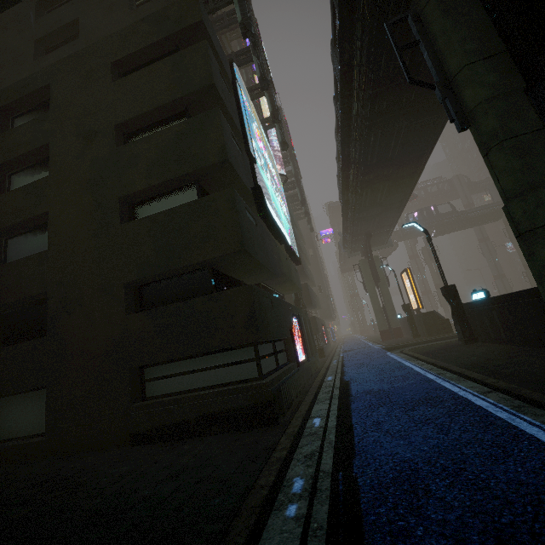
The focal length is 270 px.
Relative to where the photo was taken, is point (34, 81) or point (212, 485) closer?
point (212, 485)

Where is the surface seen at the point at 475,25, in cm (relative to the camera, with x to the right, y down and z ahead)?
(422, -512, 566)

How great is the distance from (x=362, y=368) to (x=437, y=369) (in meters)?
4.00

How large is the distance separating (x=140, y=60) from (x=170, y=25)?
5.76 ft

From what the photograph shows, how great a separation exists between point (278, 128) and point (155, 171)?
13361mm

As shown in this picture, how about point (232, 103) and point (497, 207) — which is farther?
point (497, 207)

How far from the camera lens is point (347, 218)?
84.6ft

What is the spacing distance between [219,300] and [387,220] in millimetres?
23178

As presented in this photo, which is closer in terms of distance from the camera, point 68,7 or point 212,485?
point 212,485

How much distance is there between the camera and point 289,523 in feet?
9.73

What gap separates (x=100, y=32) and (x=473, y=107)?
17.1 meters

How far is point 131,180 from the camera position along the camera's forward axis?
9.15 m

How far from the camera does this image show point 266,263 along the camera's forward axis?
9.98 metres

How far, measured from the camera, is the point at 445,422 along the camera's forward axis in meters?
4.76

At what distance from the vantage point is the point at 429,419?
5.06m

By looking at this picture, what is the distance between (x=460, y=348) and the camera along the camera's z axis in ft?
42.0

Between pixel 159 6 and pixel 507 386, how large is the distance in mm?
19453

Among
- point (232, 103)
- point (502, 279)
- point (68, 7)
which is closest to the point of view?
point (232, 103)

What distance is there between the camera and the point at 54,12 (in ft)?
48.8

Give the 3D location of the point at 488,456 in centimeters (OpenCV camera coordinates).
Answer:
(275, 234, 347)

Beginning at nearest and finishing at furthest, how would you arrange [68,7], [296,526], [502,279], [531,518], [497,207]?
1. [531,518]
2. [296,526]
3. [68,7]
4. [497,207]
5. [502,279]

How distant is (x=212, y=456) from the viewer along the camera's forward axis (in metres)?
5.32

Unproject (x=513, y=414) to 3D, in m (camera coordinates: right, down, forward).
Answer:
(4.02, 2.36, 4.54)
